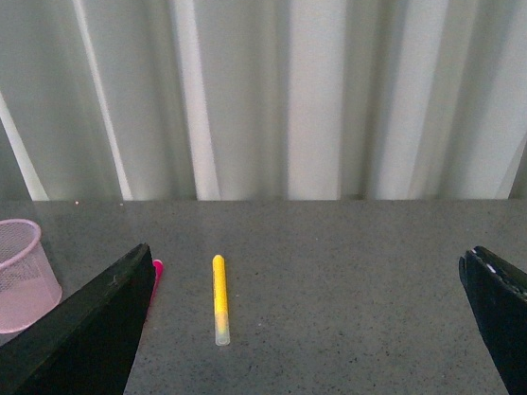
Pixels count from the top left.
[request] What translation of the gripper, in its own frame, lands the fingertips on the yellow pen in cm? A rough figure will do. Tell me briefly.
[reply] 7 centimeters to the left, 29 centimeters down and 23 centimeters forward, gripper frame.
